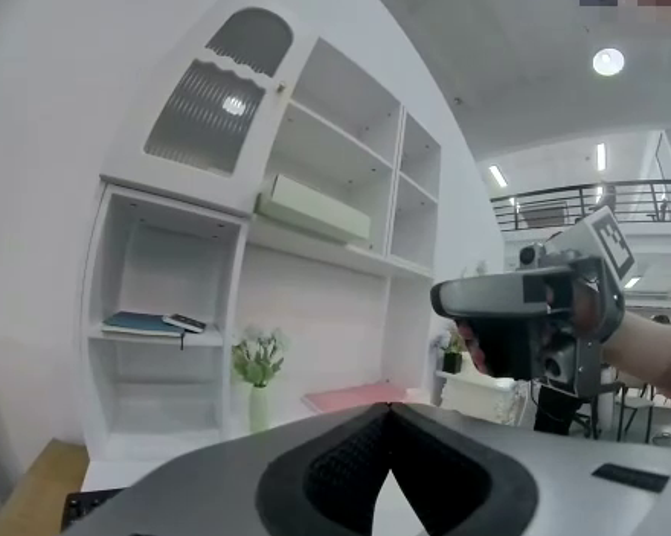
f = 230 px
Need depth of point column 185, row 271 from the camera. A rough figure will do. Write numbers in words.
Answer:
fifty-nine centimetres
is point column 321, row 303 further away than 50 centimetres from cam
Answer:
yes
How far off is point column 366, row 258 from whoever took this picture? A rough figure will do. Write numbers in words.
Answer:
sixty-nine centimetres
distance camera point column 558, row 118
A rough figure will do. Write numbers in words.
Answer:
two hundred seventy-four centimetres
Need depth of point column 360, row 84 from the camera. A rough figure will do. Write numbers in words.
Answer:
seventy-three centimetres
